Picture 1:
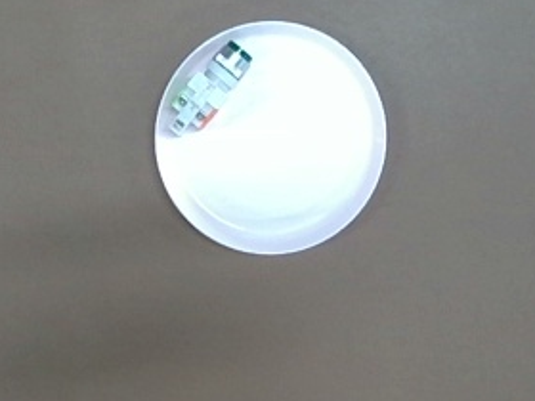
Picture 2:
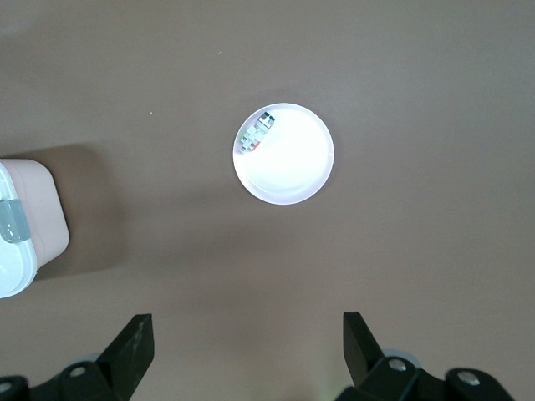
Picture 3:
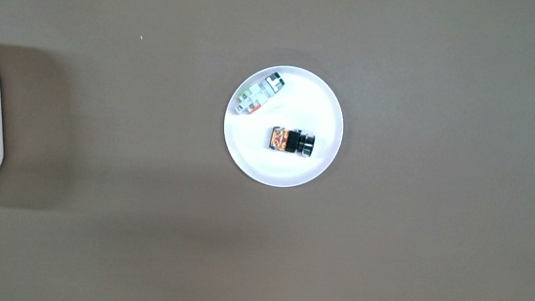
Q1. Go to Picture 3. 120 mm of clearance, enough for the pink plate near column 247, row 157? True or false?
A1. false

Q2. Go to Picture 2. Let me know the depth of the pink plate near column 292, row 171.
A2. about 607 mm

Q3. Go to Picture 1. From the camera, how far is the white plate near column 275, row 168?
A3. about 605 mm

